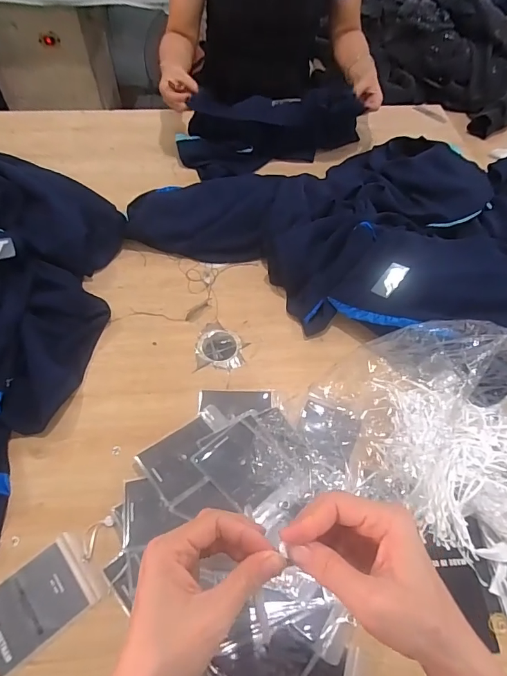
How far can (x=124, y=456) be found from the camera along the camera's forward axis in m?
0.551

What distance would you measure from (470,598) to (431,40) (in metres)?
1.244

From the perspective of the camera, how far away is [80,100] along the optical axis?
70.38 inches

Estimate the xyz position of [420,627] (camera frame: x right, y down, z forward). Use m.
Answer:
(0.092, 0.159, 0.230)

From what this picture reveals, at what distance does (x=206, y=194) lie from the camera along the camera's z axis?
741mm

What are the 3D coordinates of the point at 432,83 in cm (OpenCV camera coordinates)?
(45.6, -64.7, 106.3)

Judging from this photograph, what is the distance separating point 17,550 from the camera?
48.5 centimetres

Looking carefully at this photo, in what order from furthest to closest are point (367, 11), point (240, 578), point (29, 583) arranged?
1. point (367, 11)
2. point (29, 583)
3. point (240, 578)

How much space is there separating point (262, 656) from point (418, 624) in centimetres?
24.7

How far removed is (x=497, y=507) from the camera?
485 mm

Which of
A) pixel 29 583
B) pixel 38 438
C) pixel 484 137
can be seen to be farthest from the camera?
pixel 484 137

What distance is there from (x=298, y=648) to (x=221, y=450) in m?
0.220

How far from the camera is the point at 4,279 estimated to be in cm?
59.4

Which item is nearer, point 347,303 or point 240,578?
point 240,578

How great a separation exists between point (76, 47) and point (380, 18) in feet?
3.885

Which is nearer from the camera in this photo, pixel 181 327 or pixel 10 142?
pixel 181 327

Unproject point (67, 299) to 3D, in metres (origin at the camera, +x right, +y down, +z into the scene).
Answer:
(-0.280, -0.059, 0.631)

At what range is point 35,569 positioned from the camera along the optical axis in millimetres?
467

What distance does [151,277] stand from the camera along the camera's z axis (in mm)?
720

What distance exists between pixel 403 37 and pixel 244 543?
128.2 cm

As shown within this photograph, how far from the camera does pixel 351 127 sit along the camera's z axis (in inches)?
35.60

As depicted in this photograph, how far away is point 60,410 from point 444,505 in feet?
1.667

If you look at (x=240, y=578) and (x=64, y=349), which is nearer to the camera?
(x=240, y=578)
